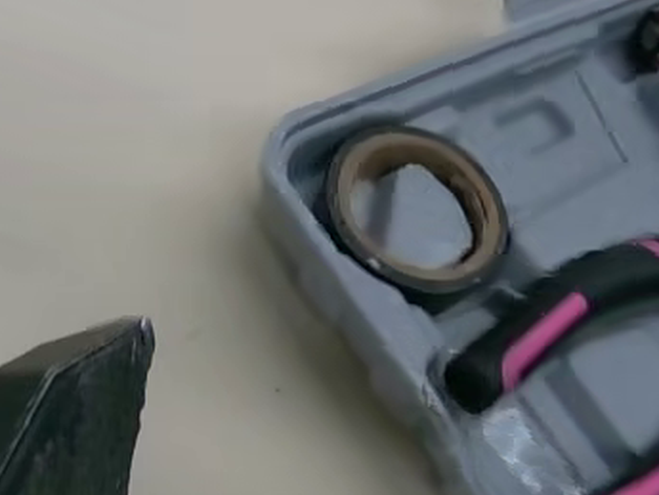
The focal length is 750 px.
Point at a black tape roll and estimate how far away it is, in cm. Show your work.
Pixel: (373, 153)
Edge pixels: (335, 154), (497, 266)
Apparent span = √((497 - 335)² + (266 - 154)²) = 197 px
Actual span ≈ 4.4 cm
Distance = focal length · actual span / apparent span = 750 · 4.4 / 197 = 16.8 cm
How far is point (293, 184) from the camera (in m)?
0.166
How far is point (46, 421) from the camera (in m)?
0.066
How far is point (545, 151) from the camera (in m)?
0.190
